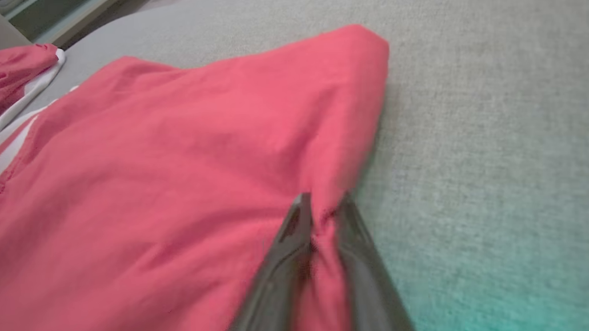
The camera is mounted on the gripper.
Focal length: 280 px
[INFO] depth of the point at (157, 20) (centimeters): 34
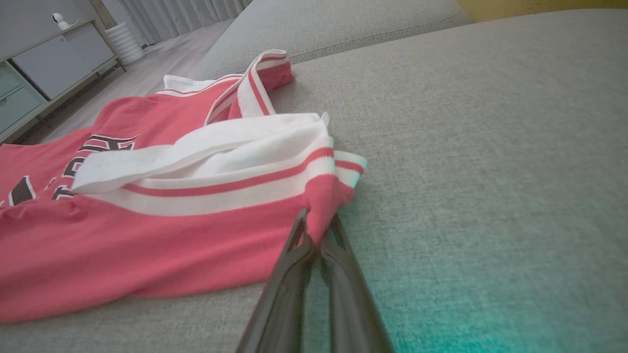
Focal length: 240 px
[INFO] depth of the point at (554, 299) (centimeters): 7
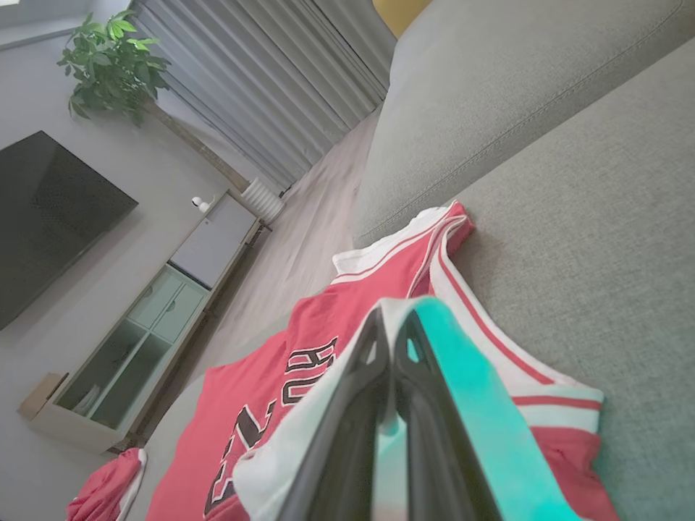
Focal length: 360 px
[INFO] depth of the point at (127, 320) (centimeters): 206
